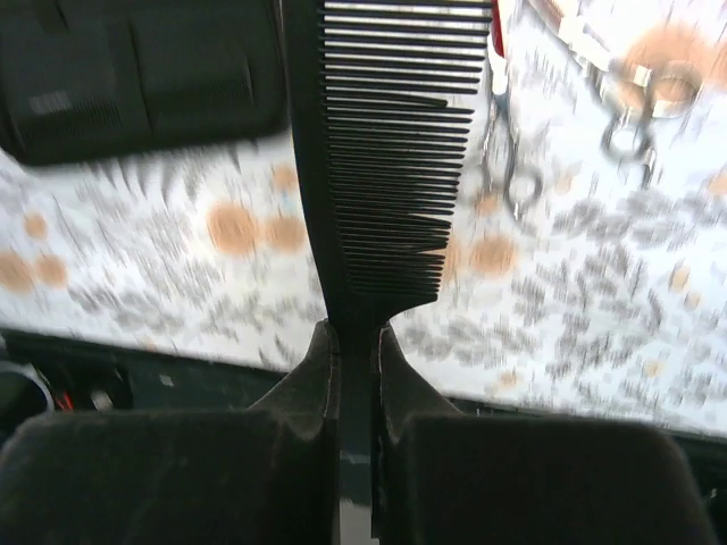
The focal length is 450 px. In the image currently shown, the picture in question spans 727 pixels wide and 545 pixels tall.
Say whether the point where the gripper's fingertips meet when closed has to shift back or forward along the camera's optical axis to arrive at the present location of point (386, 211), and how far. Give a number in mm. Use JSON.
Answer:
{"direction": "back", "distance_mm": 41}

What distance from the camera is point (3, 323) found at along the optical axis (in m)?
0.405

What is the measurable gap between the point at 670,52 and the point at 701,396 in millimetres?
230

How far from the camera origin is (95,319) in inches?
15.12

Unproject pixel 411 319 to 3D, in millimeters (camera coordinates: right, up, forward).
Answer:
(35, -31, 331)

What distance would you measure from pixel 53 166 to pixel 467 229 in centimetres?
30.5

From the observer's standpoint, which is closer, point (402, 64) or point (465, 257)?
point (402, 64)

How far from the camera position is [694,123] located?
0.844ft

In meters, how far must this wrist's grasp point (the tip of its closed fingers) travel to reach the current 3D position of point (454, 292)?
0.182

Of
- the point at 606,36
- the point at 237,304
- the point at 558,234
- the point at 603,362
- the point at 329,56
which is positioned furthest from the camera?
the point at 237,304

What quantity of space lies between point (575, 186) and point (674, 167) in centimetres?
5.6

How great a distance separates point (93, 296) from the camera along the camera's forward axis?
1.234 feet

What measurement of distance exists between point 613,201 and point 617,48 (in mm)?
88

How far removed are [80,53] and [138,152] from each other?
0.240 feet

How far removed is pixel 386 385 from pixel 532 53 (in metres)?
0.247

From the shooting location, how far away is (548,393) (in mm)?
332

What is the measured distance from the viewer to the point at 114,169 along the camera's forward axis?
33.3cm

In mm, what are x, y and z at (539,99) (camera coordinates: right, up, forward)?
(106, 108, 267)

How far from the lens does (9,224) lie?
36.6 centimetres

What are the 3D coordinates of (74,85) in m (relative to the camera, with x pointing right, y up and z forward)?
(-0.200, 0.133, 0.305)

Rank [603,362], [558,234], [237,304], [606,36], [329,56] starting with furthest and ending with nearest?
[237,304]
[603,362]
[558,234]
[606,36]
[329,56]

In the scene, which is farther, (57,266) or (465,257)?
(57,266)

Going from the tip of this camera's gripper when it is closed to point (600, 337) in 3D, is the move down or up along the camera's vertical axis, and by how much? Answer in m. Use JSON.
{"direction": "down", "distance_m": 0.023}

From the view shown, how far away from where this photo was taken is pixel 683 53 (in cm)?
24.7

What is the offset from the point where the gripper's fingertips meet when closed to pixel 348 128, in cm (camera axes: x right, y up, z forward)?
(-0.2, 5.1, -5.4)

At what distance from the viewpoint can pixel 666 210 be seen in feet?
0.904
